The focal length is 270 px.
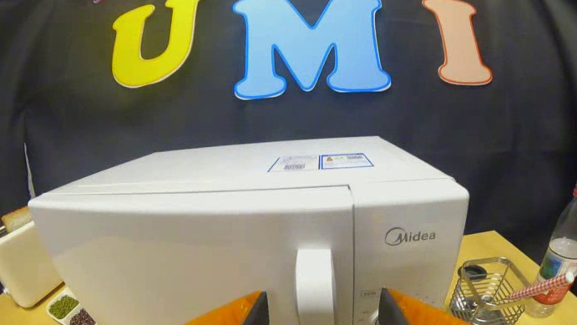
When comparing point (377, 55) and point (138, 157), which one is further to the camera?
point (138, 157)

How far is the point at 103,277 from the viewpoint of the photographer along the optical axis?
0.174 metres

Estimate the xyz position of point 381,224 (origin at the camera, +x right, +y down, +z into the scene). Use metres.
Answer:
(0.048, 0.037, 0.134)

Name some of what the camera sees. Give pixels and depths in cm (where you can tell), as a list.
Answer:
- white box-shaped microwave (252,243): 14.7 cm
- cream toaster (18,264)
- wire basket (486,293)
- clear plastic bottle (565,251)

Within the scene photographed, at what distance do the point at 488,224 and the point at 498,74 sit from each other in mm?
426

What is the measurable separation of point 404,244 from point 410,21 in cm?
61.5

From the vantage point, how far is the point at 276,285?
6.04 inches

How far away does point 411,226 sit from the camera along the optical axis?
13.2 cm

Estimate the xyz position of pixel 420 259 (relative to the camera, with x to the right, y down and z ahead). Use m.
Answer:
(0.076, 0.064, 0.136)

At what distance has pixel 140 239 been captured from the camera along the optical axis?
15.6 cm

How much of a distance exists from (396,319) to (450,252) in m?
0.065

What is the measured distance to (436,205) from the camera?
12.7 cm

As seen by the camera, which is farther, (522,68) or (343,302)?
(522,68)

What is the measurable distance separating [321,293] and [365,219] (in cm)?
5.0

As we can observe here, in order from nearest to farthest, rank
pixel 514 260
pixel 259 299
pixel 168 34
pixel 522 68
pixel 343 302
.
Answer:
1. pixel 259 299
2. pixel 343 302
3. pixel 514 260
4. pixel 522 68
5. pixel 168 34

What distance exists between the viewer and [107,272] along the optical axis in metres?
0.171

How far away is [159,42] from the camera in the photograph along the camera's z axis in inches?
23.59

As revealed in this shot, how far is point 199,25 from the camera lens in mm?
582
